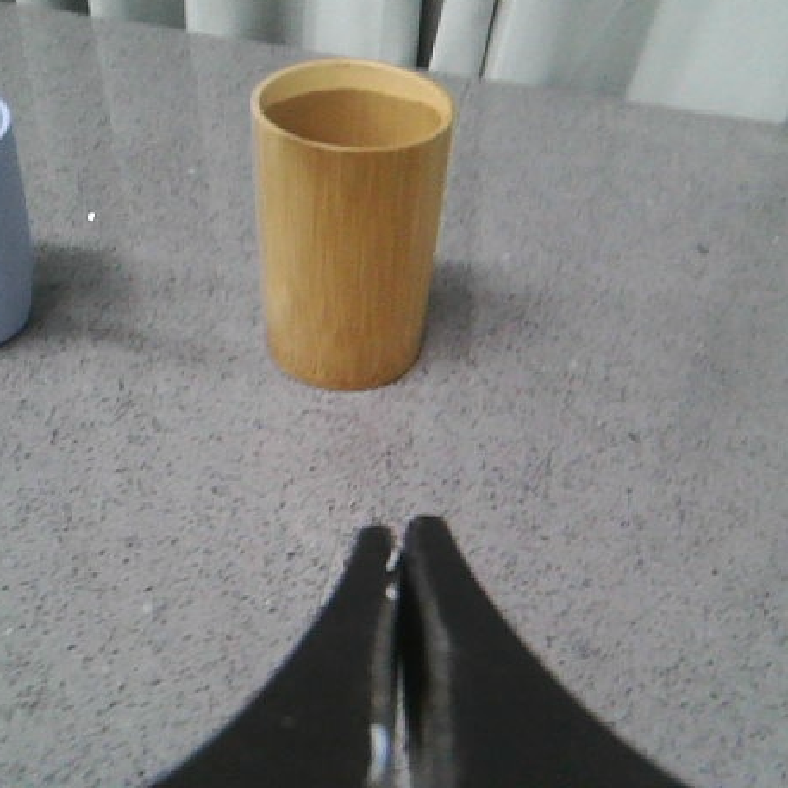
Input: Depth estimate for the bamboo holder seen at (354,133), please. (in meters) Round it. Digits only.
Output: 0.38
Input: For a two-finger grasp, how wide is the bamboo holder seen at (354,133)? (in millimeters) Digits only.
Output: 76
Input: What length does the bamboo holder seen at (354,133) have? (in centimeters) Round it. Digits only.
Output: 15
